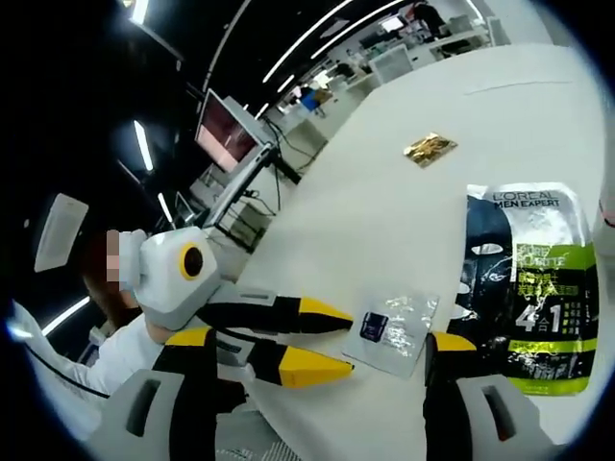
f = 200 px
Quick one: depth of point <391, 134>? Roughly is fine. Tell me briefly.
Seen from the camera, point <391, 134> lies at a depth of 34 cm.
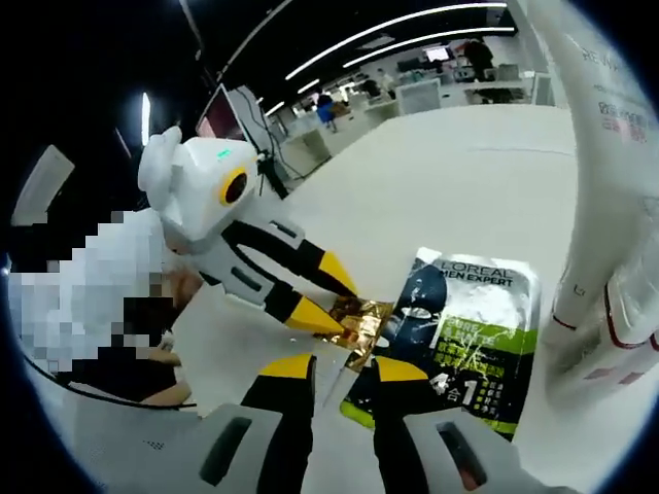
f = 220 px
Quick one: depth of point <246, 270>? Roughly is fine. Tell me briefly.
Seen from the camera, point <246, 270> lies at a depth of 15 cm.
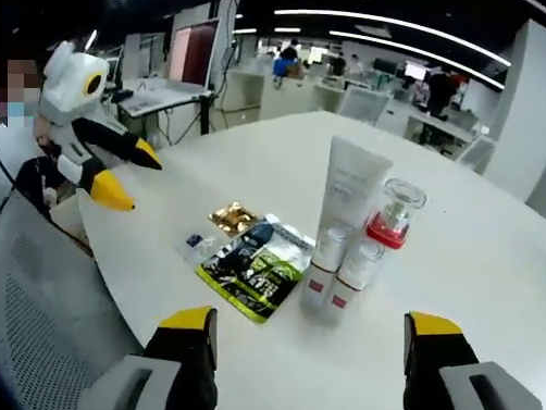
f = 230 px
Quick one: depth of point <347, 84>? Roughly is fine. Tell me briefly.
Seen from the camera, point <347, 84> lies at a depth of 243 cm.
